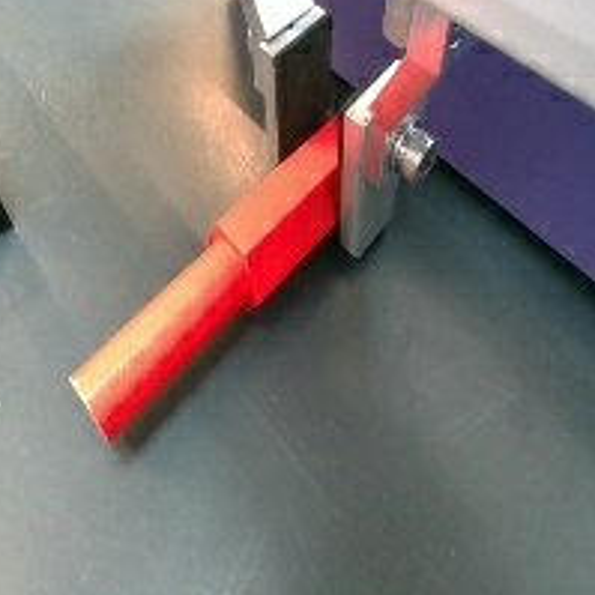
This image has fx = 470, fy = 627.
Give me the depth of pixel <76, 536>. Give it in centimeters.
About 10.9 centimeters.

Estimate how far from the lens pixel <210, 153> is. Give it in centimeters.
About 16.7 centimeters.

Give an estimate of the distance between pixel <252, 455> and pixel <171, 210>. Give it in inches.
About 2.7 inches.

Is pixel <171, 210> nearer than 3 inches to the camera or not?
No.

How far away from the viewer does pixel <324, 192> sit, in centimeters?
About 13.6 centimeters.

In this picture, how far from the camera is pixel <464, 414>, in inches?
About 4.9 inches.

